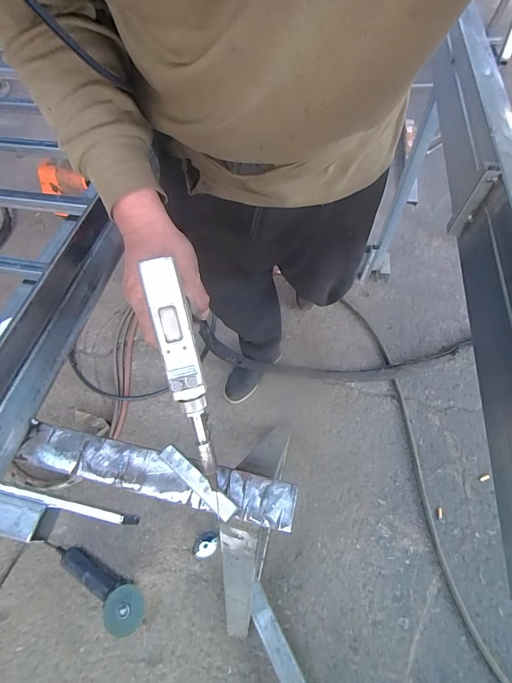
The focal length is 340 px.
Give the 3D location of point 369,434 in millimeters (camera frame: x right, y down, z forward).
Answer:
(369, 302, 1108)

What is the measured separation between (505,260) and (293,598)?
95.9 centimetres

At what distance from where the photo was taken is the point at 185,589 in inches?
37.11

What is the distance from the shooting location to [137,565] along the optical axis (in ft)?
3.188

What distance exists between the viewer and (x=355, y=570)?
93.8 cm

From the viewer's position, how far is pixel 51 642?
0.902 meters

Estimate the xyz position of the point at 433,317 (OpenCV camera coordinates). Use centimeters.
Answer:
(69.7, -9.2, 133.4)

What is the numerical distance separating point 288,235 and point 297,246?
0.034 metres

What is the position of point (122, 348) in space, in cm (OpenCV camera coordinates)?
(-51.6, 2.7, 132.0)

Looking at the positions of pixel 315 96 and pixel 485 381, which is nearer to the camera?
pixel 315 96

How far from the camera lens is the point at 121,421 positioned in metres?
1.162

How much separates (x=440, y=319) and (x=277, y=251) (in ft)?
3.244

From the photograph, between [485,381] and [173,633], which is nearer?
[485,381]

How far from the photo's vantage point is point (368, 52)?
240 mm

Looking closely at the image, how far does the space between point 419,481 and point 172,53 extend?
3.782 ft

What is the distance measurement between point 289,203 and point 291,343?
823 mm

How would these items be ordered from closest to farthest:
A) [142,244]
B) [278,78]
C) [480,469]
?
[278,78] → [142,244] → [480,469]

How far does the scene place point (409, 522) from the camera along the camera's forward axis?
991mm

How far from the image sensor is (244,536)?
40.4 cm

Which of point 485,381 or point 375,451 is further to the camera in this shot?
point 375,451

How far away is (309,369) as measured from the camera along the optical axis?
124.7 cm

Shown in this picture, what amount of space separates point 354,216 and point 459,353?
901 mm

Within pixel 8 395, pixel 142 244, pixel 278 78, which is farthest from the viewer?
pixel 8 395
